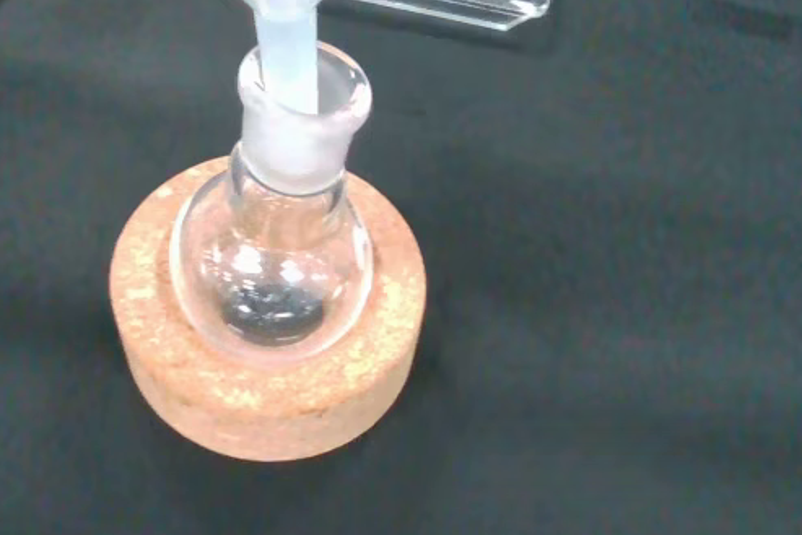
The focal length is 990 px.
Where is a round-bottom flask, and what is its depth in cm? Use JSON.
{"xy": [270, 243], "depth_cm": 22.0}
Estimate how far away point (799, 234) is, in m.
0.304
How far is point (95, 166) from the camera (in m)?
0.286
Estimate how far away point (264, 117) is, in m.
0.193
